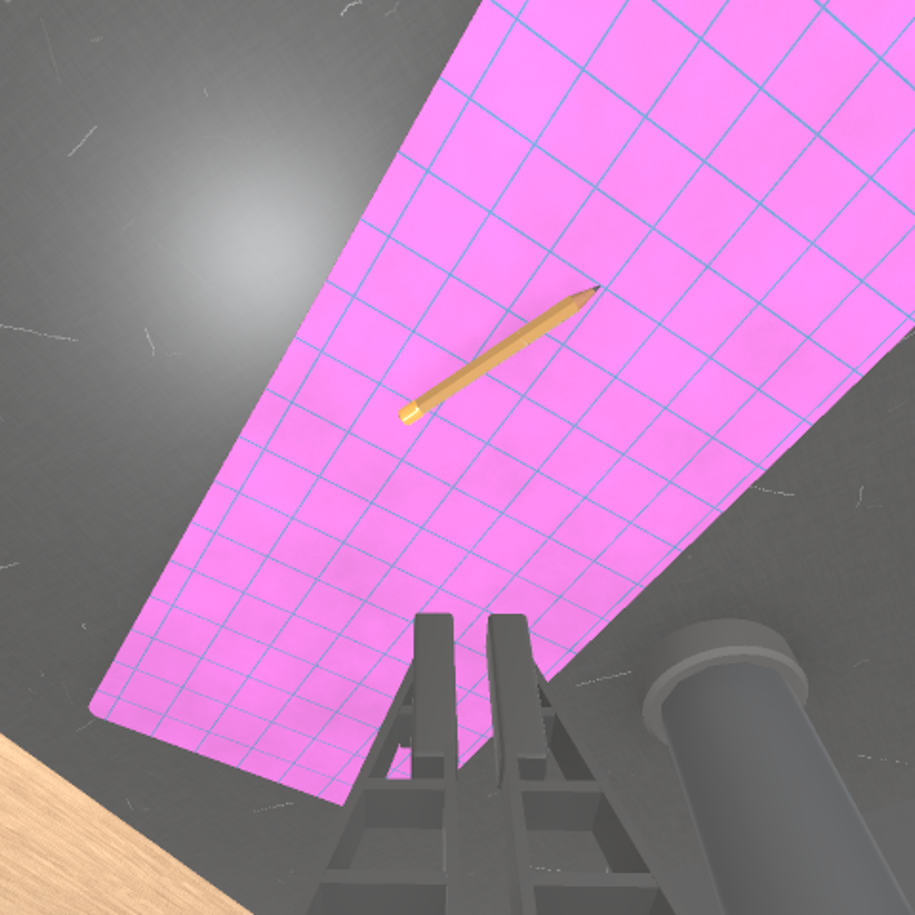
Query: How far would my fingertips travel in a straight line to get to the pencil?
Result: 176 mm from the fingertips.
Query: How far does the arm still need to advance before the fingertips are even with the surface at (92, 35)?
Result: 187 mm forward.
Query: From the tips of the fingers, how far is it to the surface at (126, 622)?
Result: I estimate 310 mm.
